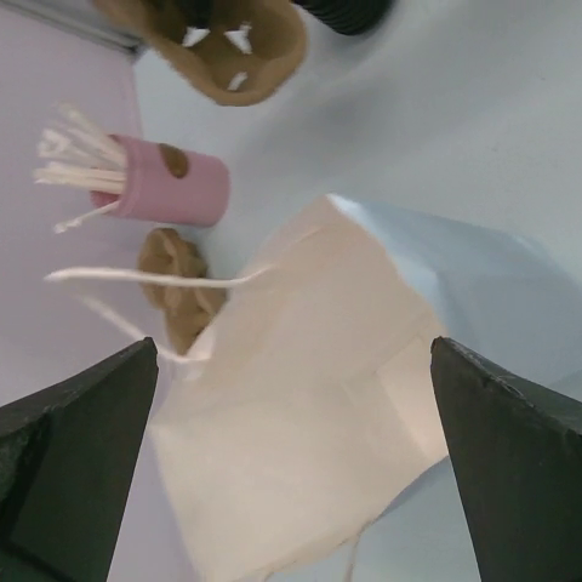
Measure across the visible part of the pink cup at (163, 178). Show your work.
Real size: about 9.6 cm
Opposite edges: (154, 220), (171, 148)
Size in the image = sqrt((171 - 154)^2 + (220 - 148)^2) = 74 px
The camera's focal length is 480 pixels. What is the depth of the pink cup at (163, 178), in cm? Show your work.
Depth = focal length * real size / size in the image = 480 * 9.6 / 74 = 62.3 cm
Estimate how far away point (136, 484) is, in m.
0.716
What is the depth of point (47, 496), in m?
0.085
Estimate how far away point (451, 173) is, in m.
0.445
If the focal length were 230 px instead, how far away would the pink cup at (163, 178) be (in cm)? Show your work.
Depth = focal length * real size / size in the image = 230 * 9.6 / 74 = 29.8 cm
